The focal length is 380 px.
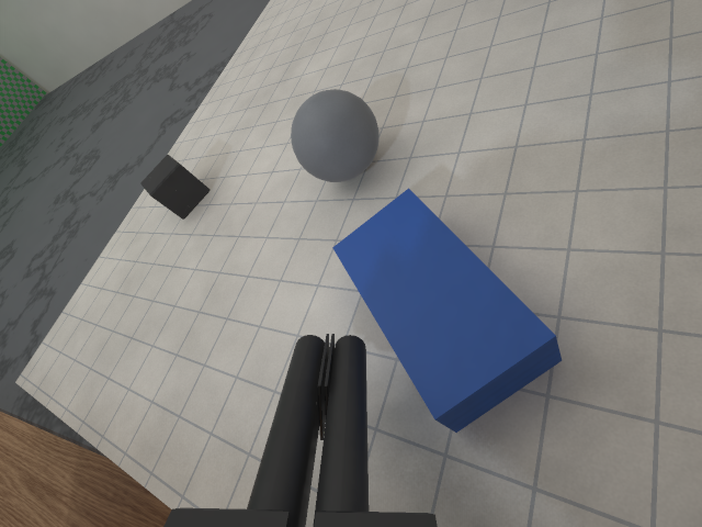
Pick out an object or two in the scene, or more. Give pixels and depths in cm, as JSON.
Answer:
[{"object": "ball", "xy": [335, 135], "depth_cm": 16.6}, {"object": "block", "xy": [444, 312], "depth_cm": 11.3}]

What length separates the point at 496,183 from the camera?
0.153m

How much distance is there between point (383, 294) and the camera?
0.127 meters

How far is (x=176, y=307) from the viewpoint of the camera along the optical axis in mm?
218

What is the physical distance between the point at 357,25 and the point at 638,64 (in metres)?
0.202

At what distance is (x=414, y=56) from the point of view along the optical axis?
0.748ft

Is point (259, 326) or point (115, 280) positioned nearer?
point (259, 326)

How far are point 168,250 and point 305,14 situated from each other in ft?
0.831

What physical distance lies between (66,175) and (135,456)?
456mm

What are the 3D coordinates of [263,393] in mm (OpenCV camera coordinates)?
(-36, 53, 157)

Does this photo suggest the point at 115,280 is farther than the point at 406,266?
Yes

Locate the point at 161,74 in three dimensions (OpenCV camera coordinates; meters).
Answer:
(-0.252, -0.252, 0.507)

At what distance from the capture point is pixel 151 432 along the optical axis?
0.177m

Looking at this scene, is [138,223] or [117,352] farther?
[138,223]

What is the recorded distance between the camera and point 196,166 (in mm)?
301

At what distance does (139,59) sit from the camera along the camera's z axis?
623 millimetres

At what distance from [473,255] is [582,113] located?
8.3 cm

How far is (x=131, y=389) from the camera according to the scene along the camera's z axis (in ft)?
0.658
